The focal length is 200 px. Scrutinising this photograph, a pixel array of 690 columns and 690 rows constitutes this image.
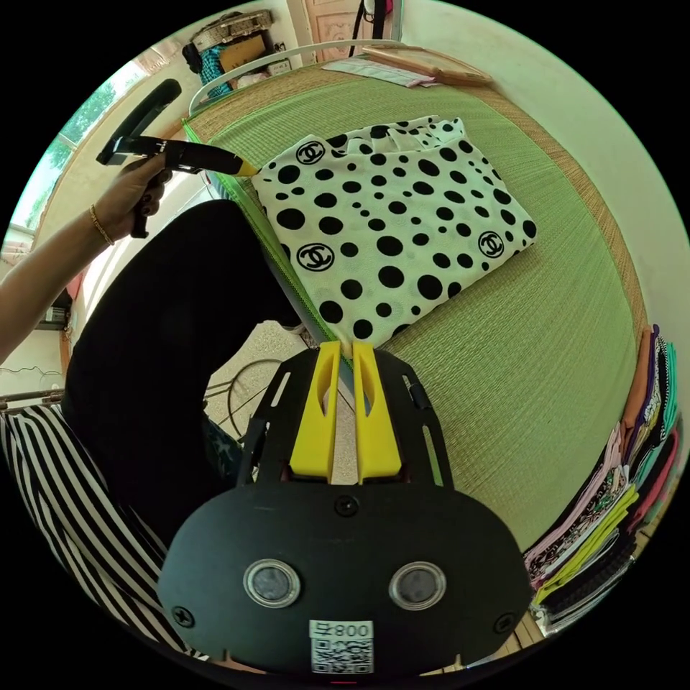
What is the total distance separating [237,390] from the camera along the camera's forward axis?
0.91m

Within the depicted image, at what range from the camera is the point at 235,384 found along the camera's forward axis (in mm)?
911

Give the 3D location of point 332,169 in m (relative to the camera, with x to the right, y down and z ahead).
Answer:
(-0.024, -0.268, 0.228)

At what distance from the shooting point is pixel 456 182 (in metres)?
0.22

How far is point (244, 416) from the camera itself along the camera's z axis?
0.91 m

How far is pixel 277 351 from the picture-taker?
35.80 inches

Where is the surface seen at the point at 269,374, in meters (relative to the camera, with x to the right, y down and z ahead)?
(-0.376, 0.116, 0.908)

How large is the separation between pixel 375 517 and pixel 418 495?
0.046 ft

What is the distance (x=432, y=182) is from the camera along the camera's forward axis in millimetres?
224

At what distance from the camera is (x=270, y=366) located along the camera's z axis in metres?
0.91

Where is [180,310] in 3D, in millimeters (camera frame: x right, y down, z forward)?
(-178, -42, 168)

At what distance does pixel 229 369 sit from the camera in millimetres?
907

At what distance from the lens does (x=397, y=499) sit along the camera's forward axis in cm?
4.6
